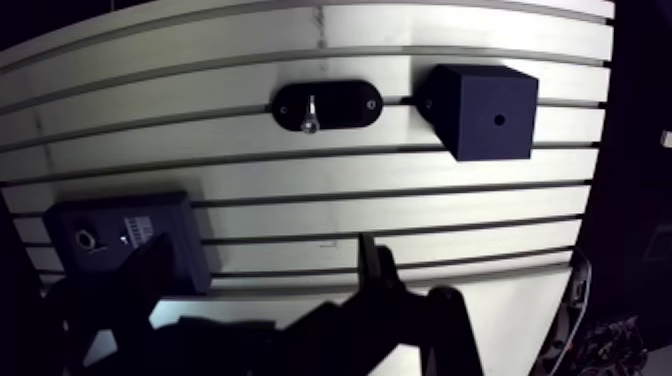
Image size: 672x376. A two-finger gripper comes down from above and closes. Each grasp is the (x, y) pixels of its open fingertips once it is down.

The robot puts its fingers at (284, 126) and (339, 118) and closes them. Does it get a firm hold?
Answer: Yes

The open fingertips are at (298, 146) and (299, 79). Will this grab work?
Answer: Yes

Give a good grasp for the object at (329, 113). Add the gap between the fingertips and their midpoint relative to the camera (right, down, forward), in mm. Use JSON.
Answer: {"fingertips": [[300, 146], [309, 78]], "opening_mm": 65, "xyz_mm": [-24, -77, 340]}

